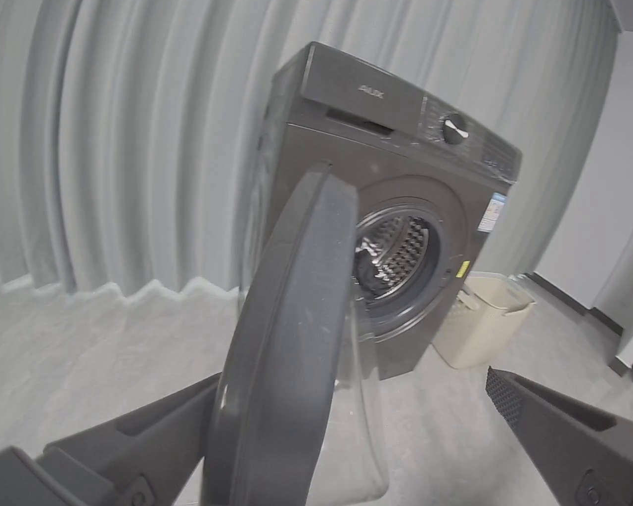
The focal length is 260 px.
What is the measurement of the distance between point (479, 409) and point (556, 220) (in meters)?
2.139

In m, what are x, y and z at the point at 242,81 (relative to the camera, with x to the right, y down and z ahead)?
(-0.249, -0.530, 0.709)

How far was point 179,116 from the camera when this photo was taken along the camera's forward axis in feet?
2.270

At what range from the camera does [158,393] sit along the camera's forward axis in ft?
2.068

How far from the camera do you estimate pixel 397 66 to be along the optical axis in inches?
31.02

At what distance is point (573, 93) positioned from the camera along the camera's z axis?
107.5 cm

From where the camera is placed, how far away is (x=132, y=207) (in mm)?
800

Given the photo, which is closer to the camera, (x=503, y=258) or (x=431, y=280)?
(x=431, y=280)

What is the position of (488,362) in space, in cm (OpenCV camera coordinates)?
(78.3, 52.6, 97.9)

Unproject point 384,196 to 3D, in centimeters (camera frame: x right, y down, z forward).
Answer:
(12.7, -10.7, 46.4)

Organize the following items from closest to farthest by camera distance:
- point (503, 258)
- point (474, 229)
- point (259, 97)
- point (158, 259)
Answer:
point (474, 229) < point (259, 97) < point (158, 259) < point (503, 258)

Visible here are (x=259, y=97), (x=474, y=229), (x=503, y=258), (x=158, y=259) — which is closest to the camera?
(x=474, y=229)

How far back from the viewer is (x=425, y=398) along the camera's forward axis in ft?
2.570

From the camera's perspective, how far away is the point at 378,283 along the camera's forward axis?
0.705 meters

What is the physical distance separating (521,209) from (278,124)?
1901 mm

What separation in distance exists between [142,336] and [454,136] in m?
1.055

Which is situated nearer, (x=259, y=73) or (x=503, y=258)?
(x=259, y=73)

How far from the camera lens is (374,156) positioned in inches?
16.07

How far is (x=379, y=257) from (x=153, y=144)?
2.688ft

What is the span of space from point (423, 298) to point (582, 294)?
2391 millimetres

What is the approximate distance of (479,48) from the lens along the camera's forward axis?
807 mm

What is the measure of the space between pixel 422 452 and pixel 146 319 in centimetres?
101.2

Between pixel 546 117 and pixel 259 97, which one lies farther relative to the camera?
pixel 546 117
